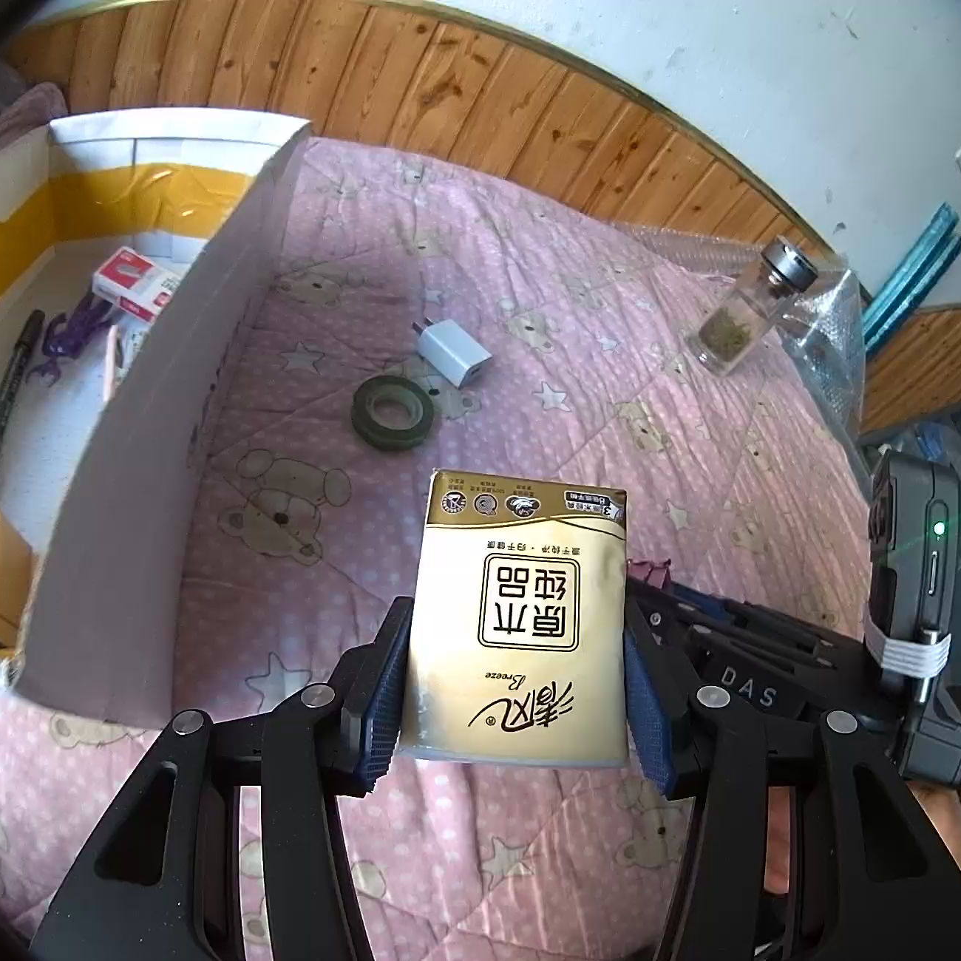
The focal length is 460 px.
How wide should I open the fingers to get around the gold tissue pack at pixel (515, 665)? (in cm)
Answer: 4.9 centimetres
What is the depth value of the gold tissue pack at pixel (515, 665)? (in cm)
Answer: 9.7 centimetres
